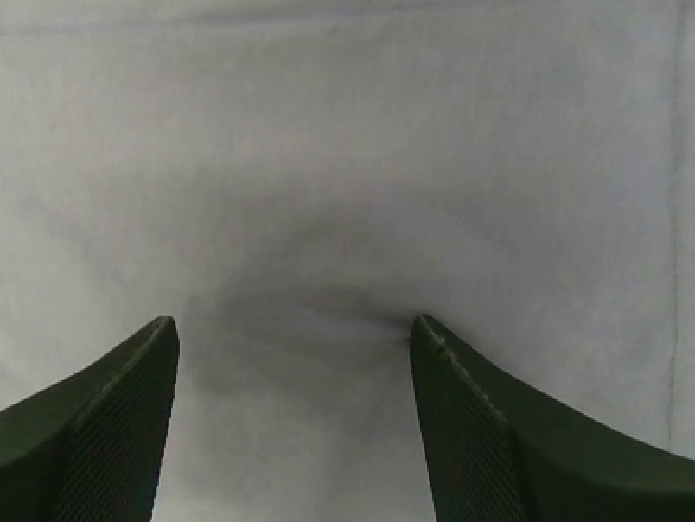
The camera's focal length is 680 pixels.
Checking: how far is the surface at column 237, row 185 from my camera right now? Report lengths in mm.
151 mm
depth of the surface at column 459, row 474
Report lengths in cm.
11.1 cm
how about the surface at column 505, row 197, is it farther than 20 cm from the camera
no
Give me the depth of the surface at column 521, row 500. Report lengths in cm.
8.0 cm
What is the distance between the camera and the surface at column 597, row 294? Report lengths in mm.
147 mm
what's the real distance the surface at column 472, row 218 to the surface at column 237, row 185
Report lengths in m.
0.052 m
